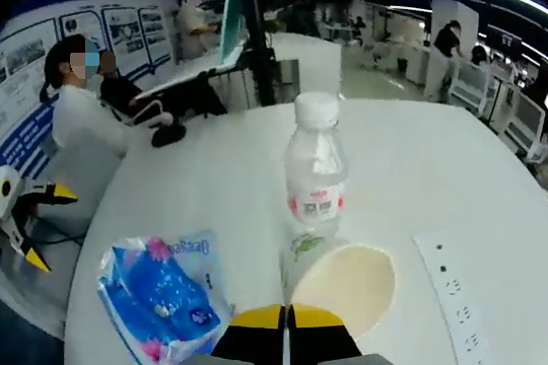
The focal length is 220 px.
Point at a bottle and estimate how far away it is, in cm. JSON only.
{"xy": [316, 162], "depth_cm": 16.2}
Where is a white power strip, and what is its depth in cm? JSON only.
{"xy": [442, 262], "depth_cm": 22.4}
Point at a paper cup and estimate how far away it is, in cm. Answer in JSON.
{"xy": [336, 275], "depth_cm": 11.3}
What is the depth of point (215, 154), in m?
0.408
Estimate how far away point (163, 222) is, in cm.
30.4
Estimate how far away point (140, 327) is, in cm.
15.6
